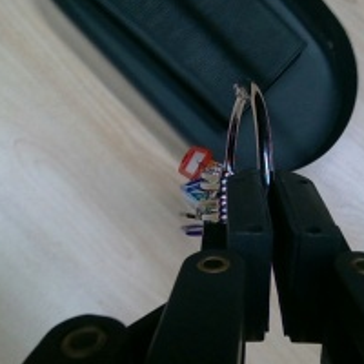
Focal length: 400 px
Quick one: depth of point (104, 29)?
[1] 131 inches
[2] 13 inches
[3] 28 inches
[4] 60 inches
[2] 13 inches
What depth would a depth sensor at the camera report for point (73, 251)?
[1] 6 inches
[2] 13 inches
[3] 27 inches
[2] 13 inches
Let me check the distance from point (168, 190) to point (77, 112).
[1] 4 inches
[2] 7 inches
[1] 4 inches
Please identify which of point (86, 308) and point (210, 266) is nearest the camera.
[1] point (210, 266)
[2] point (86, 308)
[1] point (210, 266)
